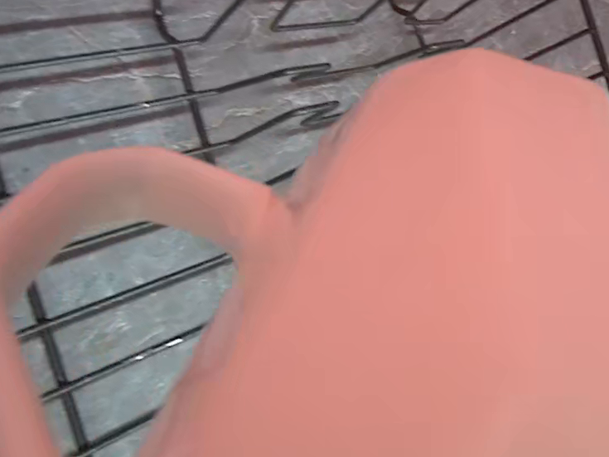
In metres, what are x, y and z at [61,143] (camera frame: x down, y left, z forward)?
(-0.040, 0.106, 0.303)

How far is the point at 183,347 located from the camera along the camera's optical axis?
313 mm

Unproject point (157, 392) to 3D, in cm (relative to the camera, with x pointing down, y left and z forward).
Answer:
(6.9, 6.2, 30.8)

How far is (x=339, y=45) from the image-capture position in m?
0.353

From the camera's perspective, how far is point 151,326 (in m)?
0.309

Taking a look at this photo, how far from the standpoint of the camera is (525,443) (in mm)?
64

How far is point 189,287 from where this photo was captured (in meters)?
0.315

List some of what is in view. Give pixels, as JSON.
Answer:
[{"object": "mug", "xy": [464, 341]}]

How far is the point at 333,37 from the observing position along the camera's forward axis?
0.353 m

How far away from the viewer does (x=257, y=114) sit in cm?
33.3

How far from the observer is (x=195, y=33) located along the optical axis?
326mm
